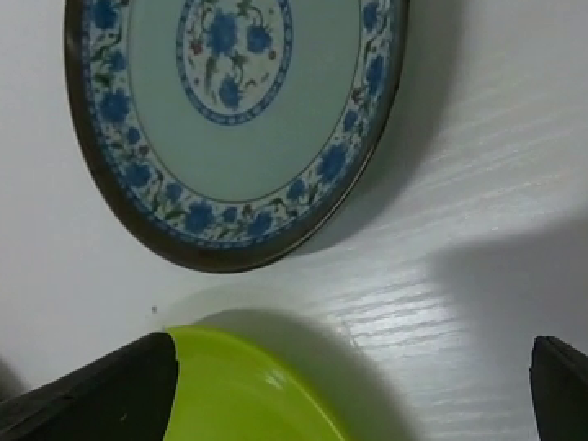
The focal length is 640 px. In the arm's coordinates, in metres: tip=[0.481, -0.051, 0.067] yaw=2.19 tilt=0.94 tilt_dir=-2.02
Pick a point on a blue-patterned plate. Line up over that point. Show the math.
Blue-patterned plate: pixel (239, 7)
Where the gripper would land: (438, 324)
Offset right in the image ≈ -0.072 m
Offset up in the image ≈ 0.099 m
Image right, in the arm's axes = (cos(yaw), sin(yaw)) = (cos(2.19), sin(2.19)) = (-0.580, 0.814)
Image up, in the arm's axes = (-sin(yaw), cos(yaw)) = (-0.814, -0.580)
Move = offset right × image right + offset up × image up = -0.072 × (-0.580, 0.814) + 0.099 × (-0.814, -0.580) = (-0.039, -0.116) m
Goal = tip + move = (0.481, -0.051) + (-0.039, -0.116) = (0.442, -0.167) m
Length of the move = √((-0.039)² + (-0.116)²) = 0.122 m
Lined up before the move (within 0.02 m)? 0.122 ≥ 0.02, so no
